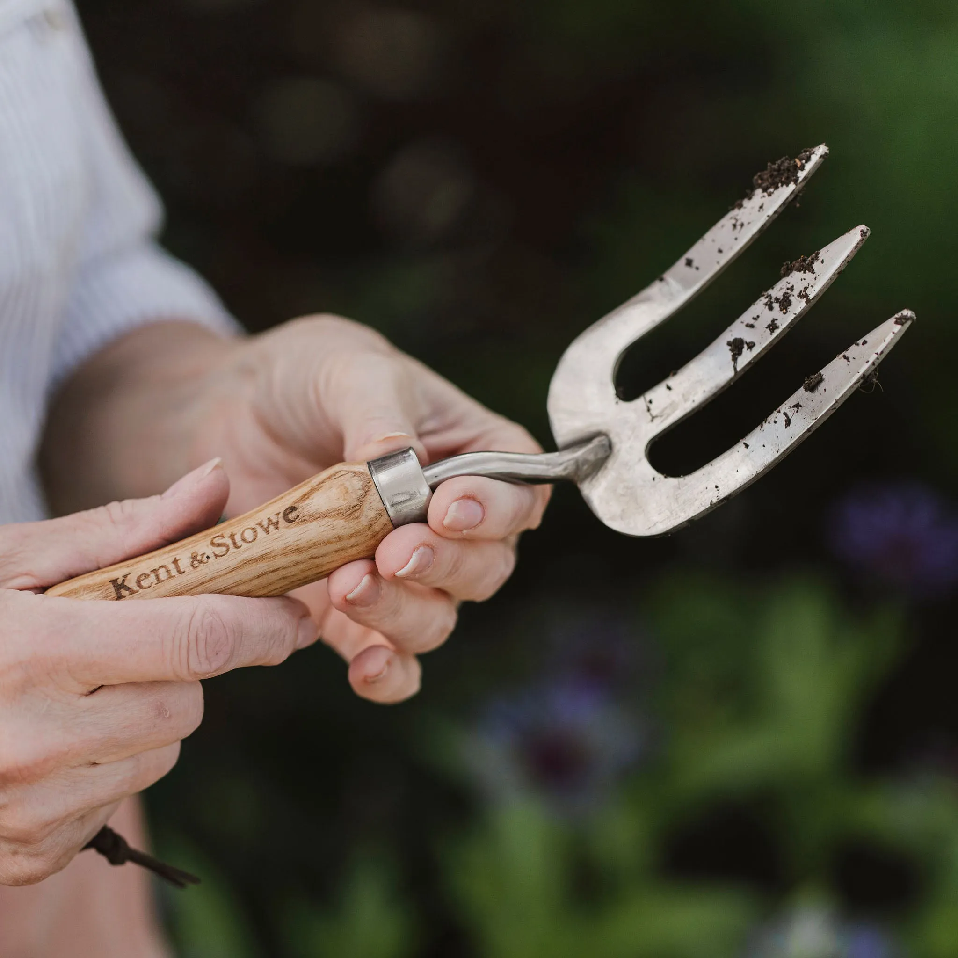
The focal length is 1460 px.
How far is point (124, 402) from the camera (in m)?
0.49
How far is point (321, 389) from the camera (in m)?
0.42
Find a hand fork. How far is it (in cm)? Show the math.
Location: (577, 433)
Edge pixels: (54, 594), (906, 312)
Size in the image = √((906 − 54)² + (594 − 312)²) = 897 px
Real size ≈ 23.6 cm
Distance = focal length × real size / size in the image = 1460 × 23.6 / 897 = 38.4 cm
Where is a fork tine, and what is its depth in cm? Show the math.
Location: (656, 308)
Edge pixels: (550, 420), (823, 144)
Size in the image = √((823 − 550)² + (420 − 144)²) = 388 px
Real size ≈ 10.9 cm
Distance = focal length × real size / size in the image = 1460 × 10.9 / 388 = 41.0 cm
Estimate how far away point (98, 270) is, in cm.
51.0
